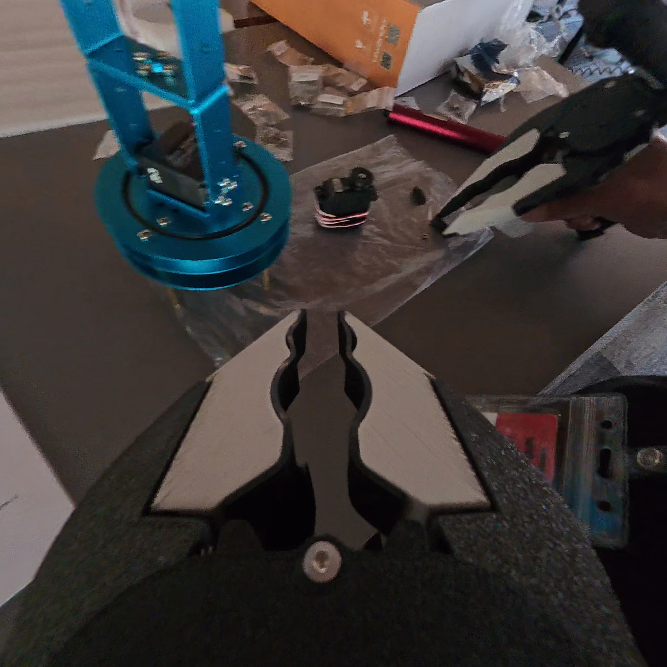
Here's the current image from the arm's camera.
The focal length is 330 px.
* **pixel (156, 572) depth from viewpoint:** 0.05 m
* **lens-to-orange-and-white cardboard box at (360, 21) distance:** 0.41 m
* **the orange-and-white cardboard box at (360, 21) to the dark brown table at (59, 292) dist:** 0.44 m
* **viewer distance to the dark brown table at (59, 292):** 0.25 m
* **distance camera to pixel (100, 394):** 0.22 m
* **pixel (20, 25) distance to camera:** 0.38 m
* **shallower of pixel (542, 233) and pixel (216, 203):** Pixel (216, 203)
